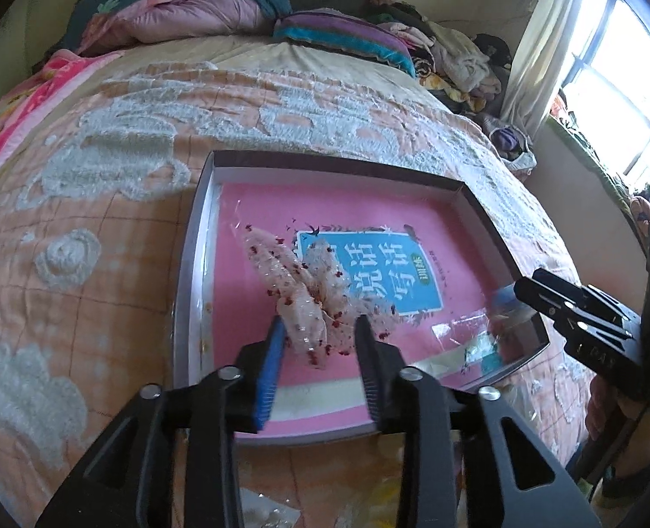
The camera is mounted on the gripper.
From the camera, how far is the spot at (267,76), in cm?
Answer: about 41.2 cm
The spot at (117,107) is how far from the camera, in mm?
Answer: about 276 mm
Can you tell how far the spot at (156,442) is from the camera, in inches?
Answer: about 1.8 in
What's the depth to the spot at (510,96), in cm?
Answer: about 114.7 cm
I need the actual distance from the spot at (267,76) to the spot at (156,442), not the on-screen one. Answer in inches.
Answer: about 21.7 in
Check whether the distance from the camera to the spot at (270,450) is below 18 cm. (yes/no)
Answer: yes
